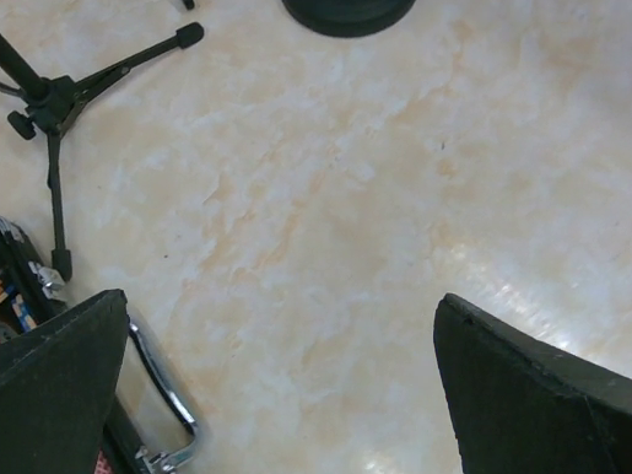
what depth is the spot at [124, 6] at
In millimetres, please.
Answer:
~418 mm
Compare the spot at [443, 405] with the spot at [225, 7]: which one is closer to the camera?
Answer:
the spot at [443, 405]
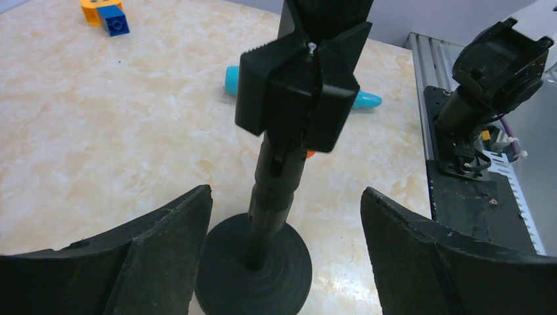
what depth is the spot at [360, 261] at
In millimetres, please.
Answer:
~290 mm
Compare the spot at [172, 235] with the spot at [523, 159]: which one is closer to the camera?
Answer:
the spot at [172, 235]
